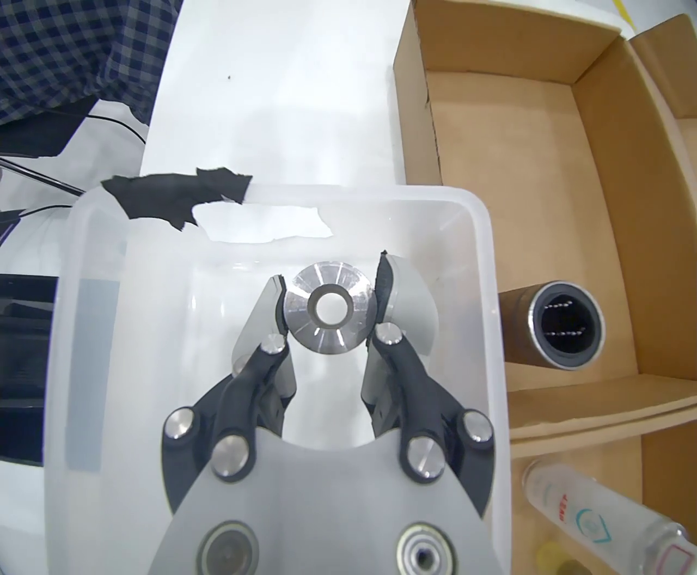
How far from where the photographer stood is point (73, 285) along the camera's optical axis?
0.113 metres

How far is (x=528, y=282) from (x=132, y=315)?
323 mm

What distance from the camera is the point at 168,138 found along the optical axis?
0.227 meters

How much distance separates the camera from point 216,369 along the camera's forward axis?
194 millimetres

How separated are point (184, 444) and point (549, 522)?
11.00 inches

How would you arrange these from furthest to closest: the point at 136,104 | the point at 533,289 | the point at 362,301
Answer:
the point at 136,104 > the point at 533,289 > the point at 362,301

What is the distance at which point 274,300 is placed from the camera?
108mm

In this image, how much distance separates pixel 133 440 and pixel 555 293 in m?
0.299

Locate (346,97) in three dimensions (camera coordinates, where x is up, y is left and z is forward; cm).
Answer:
(17.4, -0.5, 24.3)

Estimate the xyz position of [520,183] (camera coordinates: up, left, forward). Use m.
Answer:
(0.088, -0.166, 0.231)

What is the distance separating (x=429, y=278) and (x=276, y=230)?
10.1 cm

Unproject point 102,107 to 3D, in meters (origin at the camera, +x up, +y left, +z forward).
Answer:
(0.581, 0.808, 0.816)

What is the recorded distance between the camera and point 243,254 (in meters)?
0.208

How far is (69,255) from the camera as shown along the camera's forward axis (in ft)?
0.370

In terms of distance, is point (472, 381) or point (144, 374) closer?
point (472, 381)

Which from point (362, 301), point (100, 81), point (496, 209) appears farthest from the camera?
point (100, 81)

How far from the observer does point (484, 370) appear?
11.1 centimetres

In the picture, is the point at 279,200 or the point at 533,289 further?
the point at 533,289

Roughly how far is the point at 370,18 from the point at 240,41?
14.1cm

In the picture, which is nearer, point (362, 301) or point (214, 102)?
point (362, 301)

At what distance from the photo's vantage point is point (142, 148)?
2.714 feet

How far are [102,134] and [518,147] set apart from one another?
119.0cm

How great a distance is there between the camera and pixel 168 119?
9.08 inches
